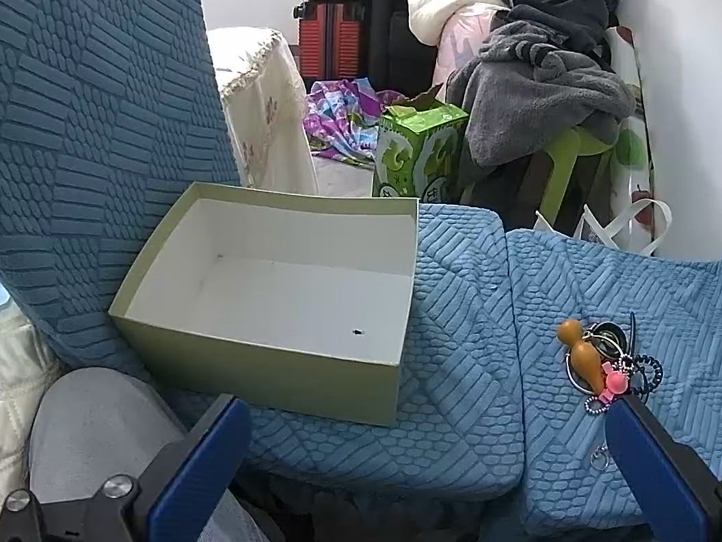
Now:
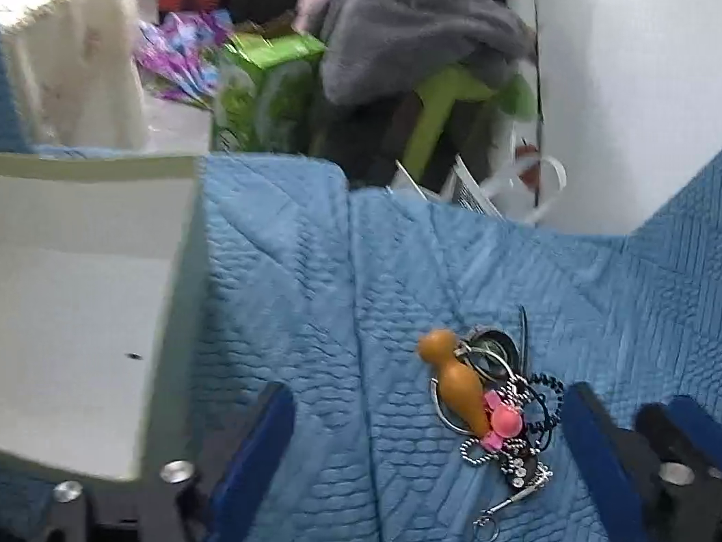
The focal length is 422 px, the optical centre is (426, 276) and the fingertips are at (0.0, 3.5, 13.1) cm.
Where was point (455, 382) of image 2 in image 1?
[581, 355]
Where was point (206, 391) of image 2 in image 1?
[411, 355]
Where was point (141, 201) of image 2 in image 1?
[370, 230]
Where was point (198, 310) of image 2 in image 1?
[411, 304]
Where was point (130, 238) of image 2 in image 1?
[355, 256]
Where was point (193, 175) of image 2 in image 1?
[411, 214]
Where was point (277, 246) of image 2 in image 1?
[457, 266]
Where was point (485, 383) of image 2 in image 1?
[603, 358]
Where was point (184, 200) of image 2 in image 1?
[411, 230]
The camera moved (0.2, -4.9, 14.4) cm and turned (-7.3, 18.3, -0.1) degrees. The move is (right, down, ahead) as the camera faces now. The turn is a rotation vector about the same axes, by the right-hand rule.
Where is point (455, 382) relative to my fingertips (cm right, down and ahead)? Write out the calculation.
Match in image 1: (581, 355)
Lens distortion: small
Corrected for the turn = (581, 355) rotated by (7.3, -18.3, 0.1) degrees = (438, 297)
Parallax in y = 297 − 382 = -85 px
Pixels from centre = 297 − 276 = 21 px
Depth = (focal length × move down − pixels from centre × move ahead) ÷ parallax = (422 × (-4.9) − 21 × 14.4) ÷ (-85) = (-2067.8 − 302.4) ÷ (-85) = -2370.2 ÷ (-85) = 27.9 cm
Right of the camera ≈ 1.9 cm
Down from the camera ≈ 7.2 cm
From the fingertips = (right, down, depth) − fingertips = (1.9, 7.2, 27.9) − (0.0, 3.5, 13.1) = (1.9, 3.7, 14.8) cm
Between the fingers? no
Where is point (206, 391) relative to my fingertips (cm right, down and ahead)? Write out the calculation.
Match in image 1: (411, 355)
Lens distortion: too large to triangulate
Depth ≈ 23.7 cm
Right of the camera ≈ -14.2 cm
Down from the camera ≈ 7.3 cm
From the fingertips = (right, down, depth) − fingertips = (-14.2, 7.3, 23.7) − (0.0, 3.5, 13.1) = (-14.2, 3.8, 10.6) cm
Between the fingers? no
